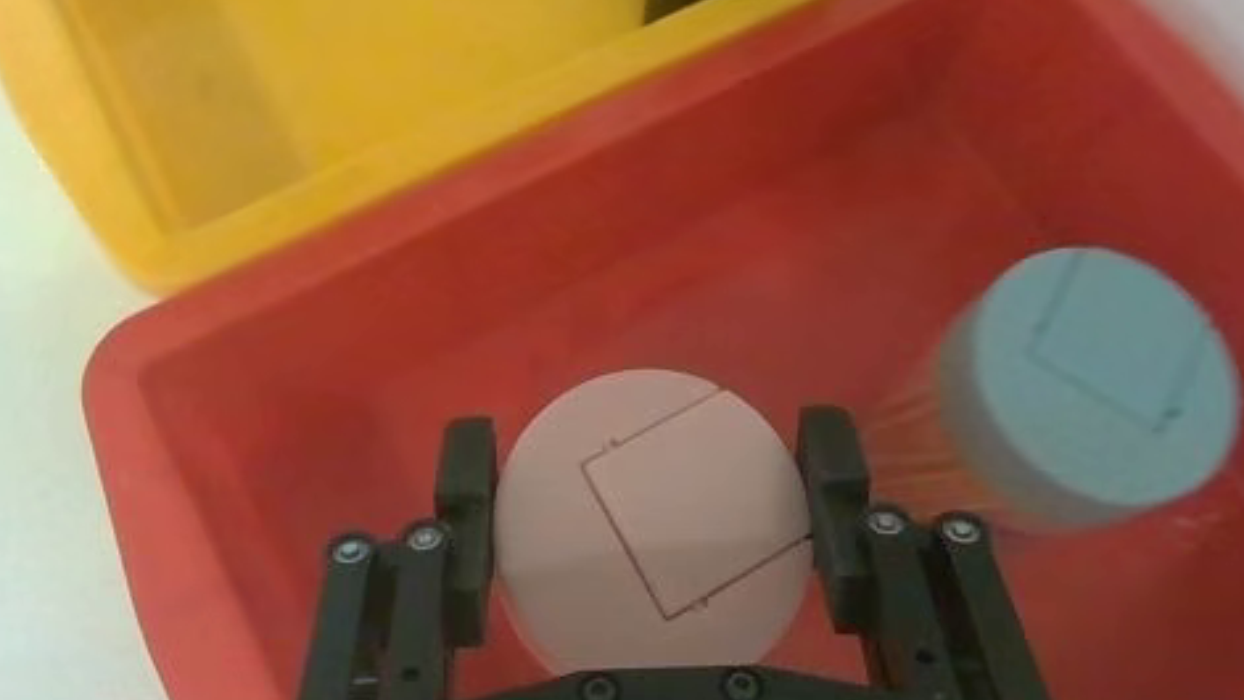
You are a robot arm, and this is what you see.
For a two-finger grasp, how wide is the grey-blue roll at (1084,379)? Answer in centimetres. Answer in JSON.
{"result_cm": 4.8}

